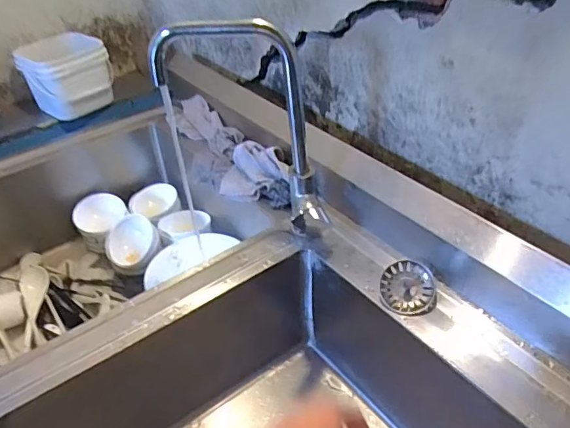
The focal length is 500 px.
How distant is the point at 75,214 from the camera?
1.144 m

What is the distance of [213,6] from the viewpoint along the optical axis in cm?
106.9

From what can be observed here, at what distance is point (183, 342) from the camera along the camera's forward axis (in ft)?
2.811

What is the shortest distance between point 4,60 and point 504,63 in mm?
1149

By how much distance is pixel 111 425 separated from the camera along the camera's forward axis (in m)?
0.783

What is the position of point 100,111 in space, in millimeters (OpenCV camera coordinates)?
(-471, -262, 1268)

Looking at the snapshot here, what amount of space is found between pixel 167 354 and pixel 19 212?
602 millimetres

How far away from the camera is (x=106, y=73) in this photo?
1.213 metres

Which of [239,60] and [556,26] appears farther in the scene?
[239,60]

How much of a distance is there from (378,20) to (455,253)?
0.363m

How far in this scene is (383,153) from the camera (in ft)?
2.874

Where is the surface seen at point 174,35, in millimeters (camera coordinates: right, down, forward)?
(-152, -244, 679)

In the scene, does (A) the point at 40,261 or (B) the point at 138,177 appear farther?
(B) the point at 138,177

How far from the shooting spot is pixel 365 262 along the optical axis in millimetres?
793

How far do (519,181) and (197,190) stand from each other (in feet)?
2.440

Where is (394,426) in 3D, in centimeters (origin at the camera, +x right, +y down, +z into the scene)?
(17.8, 34.6, 80.8)

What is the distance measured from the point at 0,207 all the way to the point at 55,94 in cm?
28.9

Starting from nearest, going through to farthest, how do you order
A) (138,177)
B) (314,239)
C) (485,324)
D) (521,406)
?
(521,406)
(485,324)
(314,239)
(138,177)

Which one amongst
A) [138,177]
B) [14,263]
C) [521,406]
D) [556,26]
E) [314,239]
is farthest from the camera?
[138,177]

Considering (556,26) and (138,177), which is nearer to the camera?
(556,26)

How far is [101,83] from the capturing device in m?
1.208

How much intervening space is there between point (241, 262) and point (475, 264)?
348mm

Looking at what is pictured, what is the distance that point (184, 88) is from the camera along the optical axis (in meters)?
1.254
